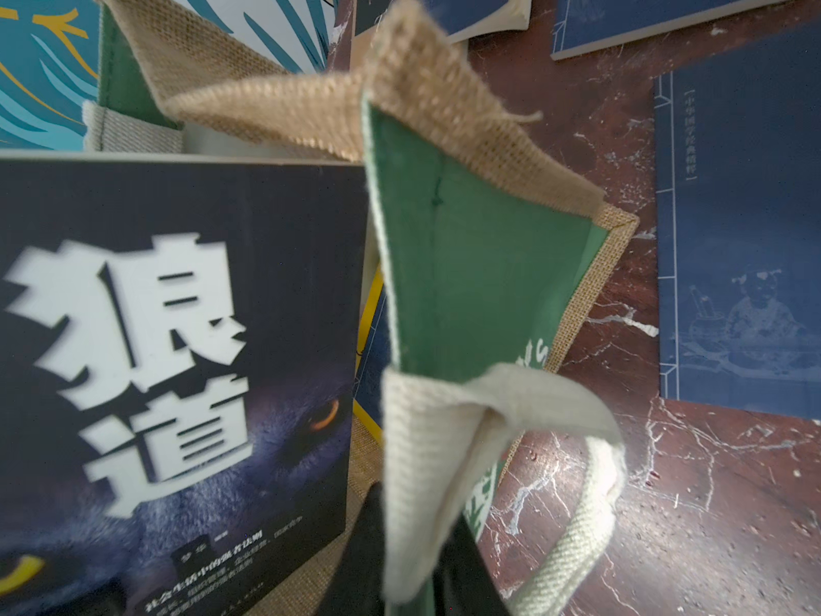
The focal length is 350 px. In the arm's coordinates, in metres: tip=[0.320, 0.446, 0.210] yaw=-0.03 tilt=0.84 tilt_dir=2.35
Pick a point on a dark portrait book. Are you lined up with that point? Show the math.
Dark portrait book: at (141, 309)
Where the gripper would land if lowered straight down: (581, 397)
Error right in the image ≈ -0.057 m
Error up in the image ≈ 0.048 m
Image right, in the arm's axes = (cos(yaw), sin(yaw)) = (cos(-0.03), sin(-0.03)) = (1.000, -0.030)
Image up, in the arm's axes = (-sin(yaw), cos(yaw)) = (0.030, 1.000)
Move = error right × image right + error up × image up = -0.057 × (1.000, -0.030) + 0.048 × (0.030, 1.000) = (-0.056, 0.050) m
Goal = tip + move = (0.320, 0.446) + (-0.056, 0.050) = (0.264, 0.496) m
Length of the move = √((-0.056)² + 0.050²) = 0.075 m
Lined up (within 0.02 m)? 0.075 ≥ 0.02, so no
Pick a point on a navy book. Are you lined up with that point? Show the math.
Navy book: at (784, 172)
Where the gripper would land if lowered straight down: (581, 397)
Error right in the image ≈ 0.103 m
Error up in the image ≈ 0.121 m
Image right, in the arm's axes = (cos(yaw), sin(yaw)) = (cos(-0.03), sin(-0.03)) = (1.000, -0.030)
Image up, in the arm's axes = (-sin(yaw), cos(yaw)) = (0.030, 1.000)
Move = error right × image right + error up × image up = 0.103 × (1.000, -0.030) + 0.121 × (0.030, 1.000) = (0.107, 0.118) m
Goal = tip + move = (0.320, 0.446) + (0.107, 0.118) = (0.427, 0.564) m
Length of the move = √(0.107² + 0.118²) = 0.159 m
Lined up (within 0.02 m)? 0.159 ≥ 0.02, so no
